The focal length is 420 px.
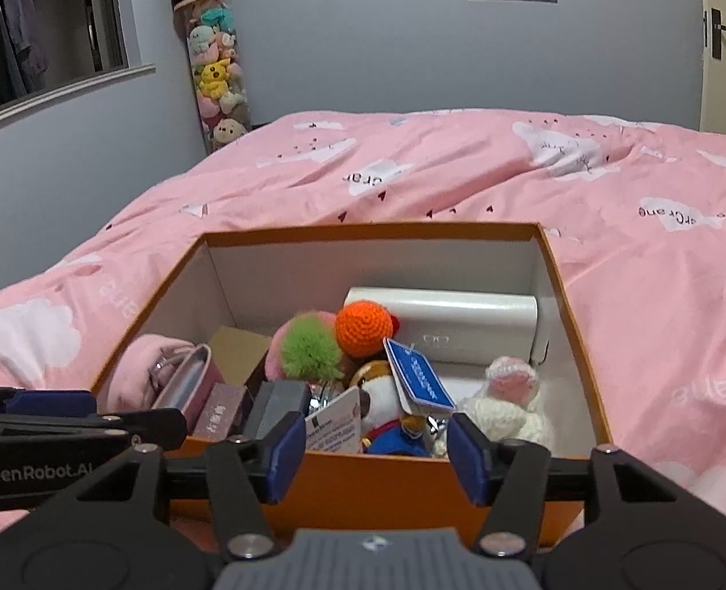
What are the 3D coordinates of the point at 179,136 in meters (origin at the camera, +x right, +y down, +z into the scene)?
(-0.961, -0.837, 2.003)

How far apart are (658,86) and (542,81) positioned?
59.7cm

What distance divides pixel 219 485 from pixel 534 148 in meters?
0.78

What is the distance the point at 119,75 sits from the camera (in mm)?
1534

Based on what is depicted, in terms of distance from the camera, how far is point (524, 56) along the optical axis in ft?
5.57

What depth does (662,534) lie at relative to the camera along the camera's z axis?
0.152ft

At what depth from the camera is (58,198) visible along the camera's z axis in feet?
4.34

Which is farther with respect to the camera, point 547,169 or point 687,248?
point 547,169

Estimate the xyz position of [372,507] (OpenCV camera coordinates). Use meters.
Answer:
(0.004, 0.110, 0.204)

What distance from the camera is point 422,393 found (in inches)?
10.02

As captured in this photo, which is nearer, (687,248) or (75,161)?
(687,248)

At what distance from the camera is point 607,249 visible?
426 millimetres

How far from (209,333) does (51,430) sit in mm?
293

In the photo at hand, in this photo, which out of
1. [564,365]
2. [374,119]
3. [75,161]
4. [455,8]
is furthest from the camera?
[455,8]

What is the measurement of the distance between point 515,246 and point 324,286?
6.80 inches

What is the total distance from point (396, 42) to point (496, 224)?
190.3 cm

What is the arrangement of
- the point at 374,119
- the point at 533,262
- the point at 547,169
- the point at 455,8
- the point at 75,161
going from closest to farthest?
the point at 533,262, the point at 547,169, the point at 374,119, the point at 75,161, the point at 455,8

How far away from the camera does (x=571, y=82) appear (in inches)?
66.29

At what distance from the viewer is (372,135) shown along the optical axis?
828 mm

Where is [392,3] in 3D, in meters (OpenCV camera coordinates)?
(0.129, -1.408, 1.717)

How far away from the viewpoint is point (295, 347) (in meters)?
0.31

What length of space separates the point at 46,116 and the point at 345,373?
5.476ft
